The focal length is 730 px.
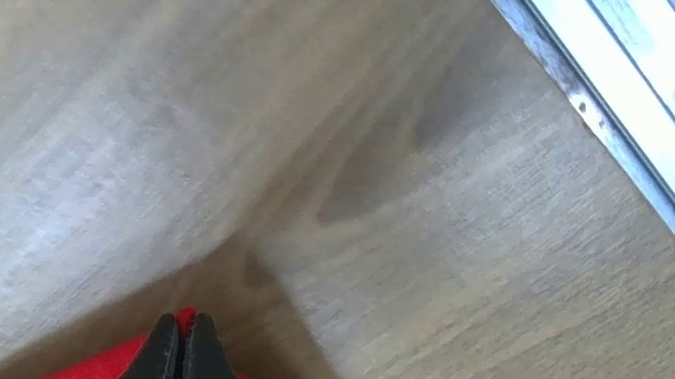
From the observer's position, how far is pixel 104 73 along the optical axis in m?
0.16

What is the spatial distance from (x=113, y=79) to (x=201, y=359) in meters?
0.08

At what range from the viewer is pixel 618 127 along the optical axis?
0.560ft

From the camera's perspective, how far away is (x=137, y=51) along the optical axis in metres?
0.16

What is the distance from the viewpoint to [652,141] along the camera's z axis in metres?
0.17

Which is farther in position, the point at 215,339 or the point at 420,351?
the point at 420,351

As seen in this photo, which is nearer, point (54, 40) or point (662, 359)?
point (54, 40)

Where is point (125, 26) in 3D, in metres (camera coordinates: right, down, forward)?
(-0.046, -0.036, 0.156)

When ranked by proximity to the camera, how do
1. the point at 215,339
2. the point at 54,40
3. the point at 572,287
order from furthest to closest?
1. the point at 572,287
2. the point at 54,40
3. the point at 215,339

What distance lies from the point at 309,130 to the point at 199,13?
3.5 cm

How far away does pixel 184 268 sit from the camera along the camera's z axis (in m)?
0.17

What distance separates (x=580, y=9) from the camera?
0.531ft

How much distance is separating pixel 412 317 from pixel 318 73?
0.207ft

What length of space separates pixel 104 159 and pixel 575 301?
11.5cm

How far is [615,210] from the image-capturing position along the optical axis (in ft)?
0.56

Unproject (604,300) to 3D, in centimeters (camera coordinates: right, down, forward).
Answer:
(6.0, 2.6, 17.9)

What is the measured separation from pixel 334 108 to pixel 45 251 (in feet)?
0.26

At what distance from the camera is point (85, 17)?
0.15m

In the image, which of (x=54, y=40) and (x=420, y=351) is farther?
(x=420, y=351)

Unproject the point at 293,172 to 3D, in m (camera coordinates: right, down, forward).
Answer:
(-0.010, -0.004, 0.168)

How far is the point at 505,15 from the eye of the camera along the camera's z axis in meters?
0.16

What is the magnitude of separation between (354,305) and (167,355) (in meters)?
0.07

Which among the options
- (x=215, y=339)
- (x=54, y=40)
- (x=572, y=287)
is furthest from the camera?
(x=572, y=287)
